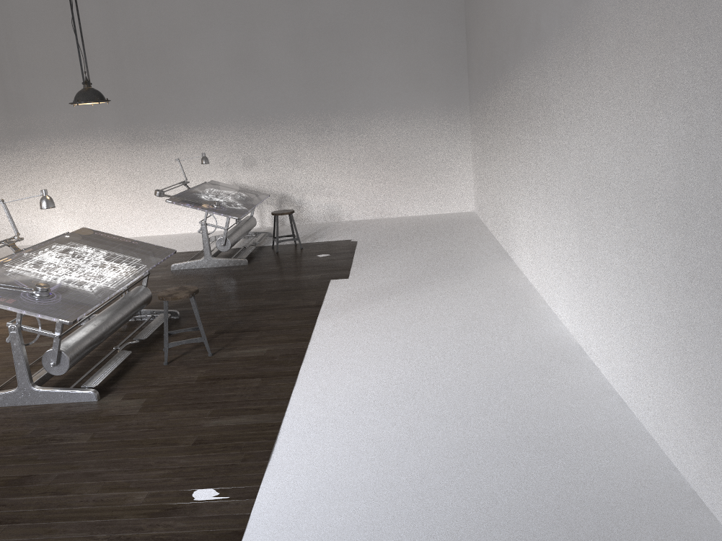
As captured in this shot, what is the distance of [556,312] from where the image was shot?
5.27m

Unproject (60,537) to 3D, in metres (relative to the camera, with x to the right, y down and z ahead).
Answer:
(-1.37, 1.22, 2.99)

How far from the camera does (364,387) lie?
4.26 metres

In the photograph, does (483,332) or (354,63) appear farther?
(354,63)

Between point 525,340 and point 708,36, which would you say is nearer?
point 708,36

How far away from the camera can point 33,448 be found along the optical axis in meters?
3.84

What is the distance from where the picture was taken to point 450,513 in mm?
2916

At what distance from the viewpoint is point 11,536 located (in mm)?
3031

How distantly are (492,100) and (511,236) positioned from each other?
5.70ft

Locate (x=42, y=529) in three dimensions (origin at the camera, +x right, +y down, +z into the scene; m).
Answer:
(-1.49, 1.21, 3.06)

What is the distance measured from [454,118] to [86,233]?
239 inches

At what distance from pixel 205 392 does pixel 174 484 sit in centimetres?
109

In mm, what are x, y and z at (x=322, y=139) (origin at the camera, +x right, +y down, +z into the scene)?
(-625, -2106, 10156)

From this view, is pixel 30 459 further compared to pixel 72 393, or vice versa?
pixel 72 393

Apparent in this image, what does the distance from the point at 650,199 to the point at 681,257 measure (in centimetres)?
40

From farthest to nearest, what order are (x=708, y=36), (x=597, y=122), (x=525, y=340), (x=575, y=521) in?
(x=525, y=340), (x=597, y=122), (x=575, y=521), (x=708, y=36)

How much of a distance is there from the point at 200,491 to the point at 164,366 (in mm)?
1854

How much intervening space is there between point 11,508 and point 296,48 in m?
8.07

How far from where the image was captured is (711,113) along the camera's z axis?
8.00 ft

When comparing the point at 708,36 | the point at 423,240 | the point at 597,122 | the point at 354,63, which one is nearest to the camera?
the point at 708,36

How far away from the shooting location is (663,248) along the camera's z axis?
300 centimetres

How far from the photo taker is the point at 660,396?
3.22 metres

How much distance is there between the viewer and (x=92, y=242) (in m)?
5.71
